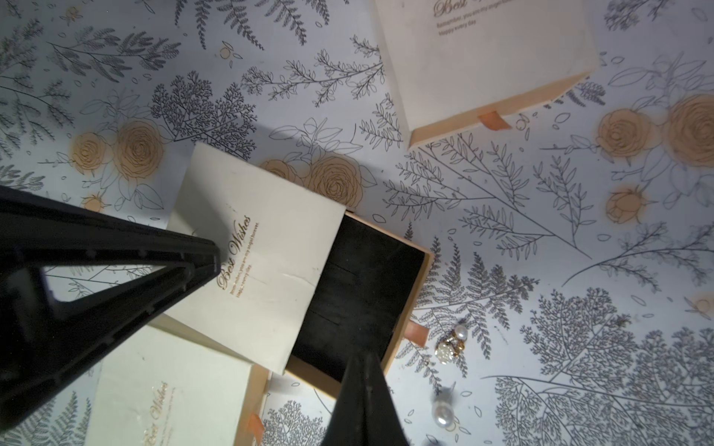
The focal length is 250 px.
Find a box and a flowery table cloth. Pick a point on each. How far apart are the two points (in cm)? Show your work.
Box: pixel (306, 256), depth ≈ 13.3 cm
Flowery table cloth: pixel (561, 212), depth ≈ 15.0 cm
Offset in the image plane ≈ 15.1 cm
Depth offset = 15.0 - 13.3 = 1.7 cm
Total distance = √(offset in the image plane² + depth offset²) = √(15.1² + 1.7²) = 15.2 cm
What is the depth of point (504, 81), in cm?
12.1
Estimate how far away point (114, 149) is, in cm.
18.5
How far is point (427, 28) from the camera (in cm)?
12.4
